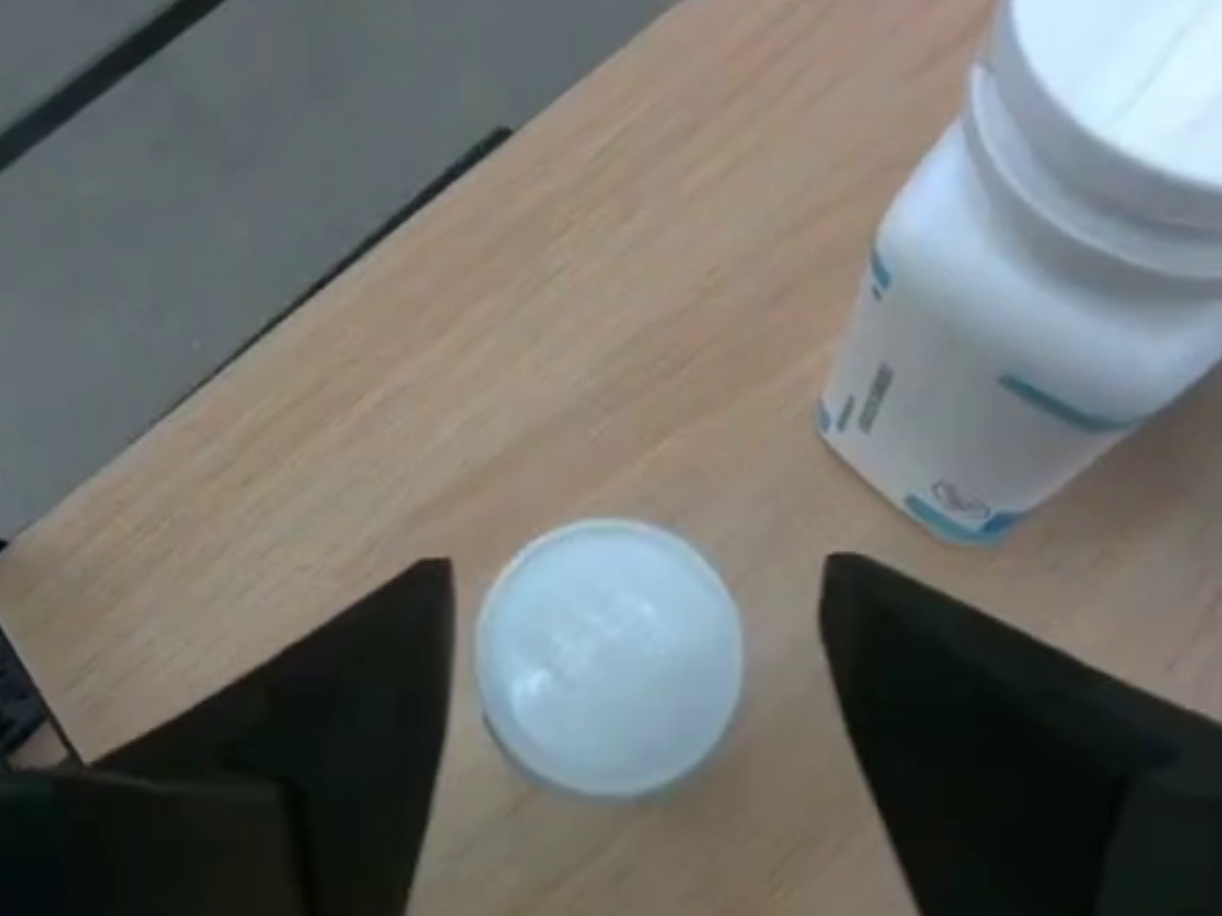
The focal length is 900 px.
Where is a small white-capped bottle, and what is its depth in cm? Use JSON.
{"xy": [608, 655], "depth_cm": 8.3}
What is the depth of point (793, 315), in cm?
15.7
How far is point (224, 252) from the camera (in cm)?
133.5
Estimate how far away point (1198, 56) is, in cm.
7.3
